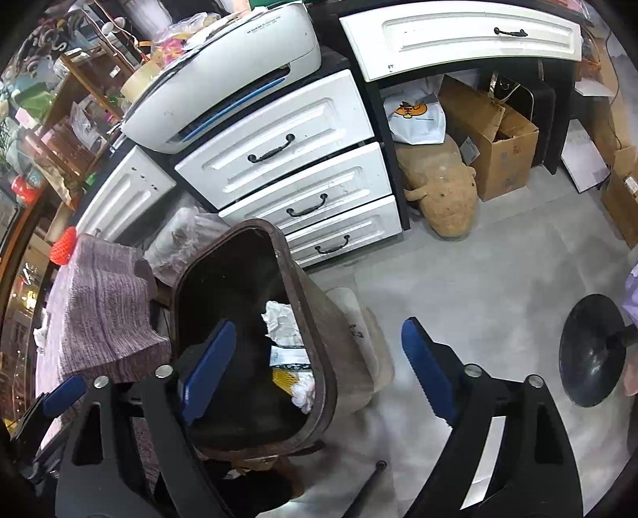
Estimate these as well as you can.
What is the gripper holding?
The gripper appears to be open and holding nothing.
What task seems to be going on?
The gripper seems to be putting trash into a bin or taking it out.
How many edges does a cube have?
Twelve
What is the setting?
It is a cluttered room with a smooth grey floor and a black-and-white desk with drawers.
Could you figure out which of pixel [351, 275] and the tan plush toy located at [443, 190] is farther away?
Pixel [351, 275]
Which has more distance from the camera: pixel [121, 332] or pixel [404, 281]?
Pixel [404, 281]
